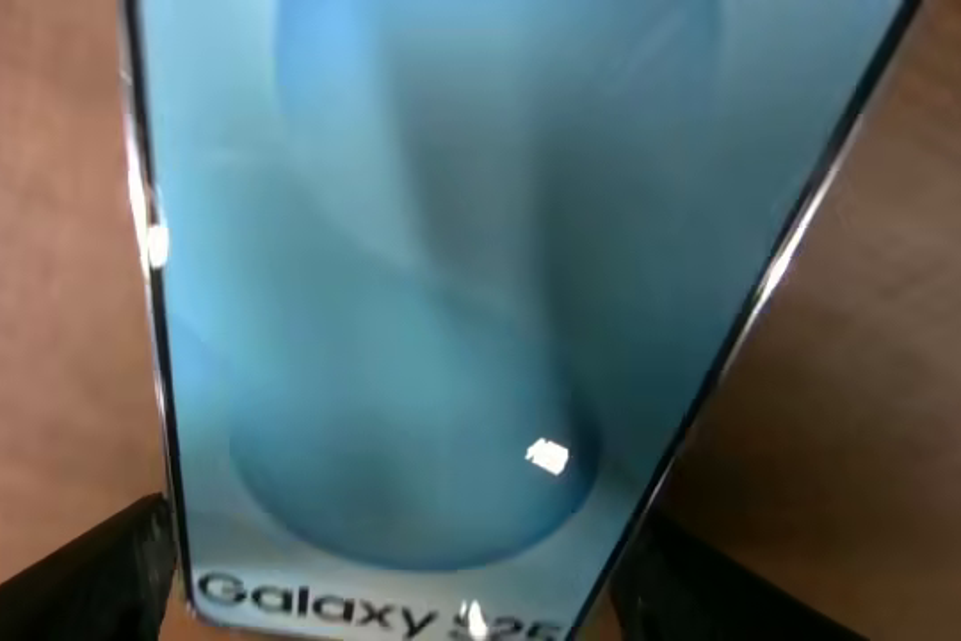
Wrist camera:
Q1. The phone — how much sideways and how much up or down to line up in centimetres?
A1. 0.9cm to the right, 5.8cm up

